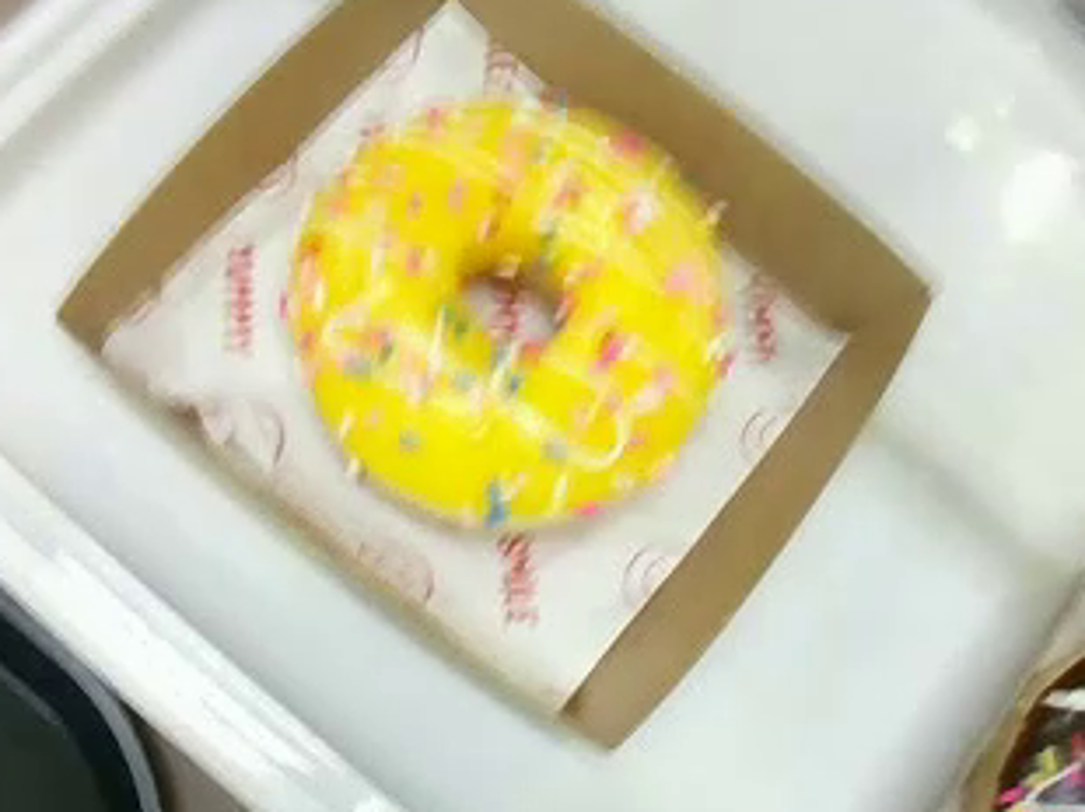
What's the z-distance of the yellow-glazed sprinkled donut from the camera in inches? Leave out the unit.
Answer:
10
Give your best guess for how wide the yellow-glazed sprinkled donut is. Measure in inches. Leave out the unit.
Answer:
3
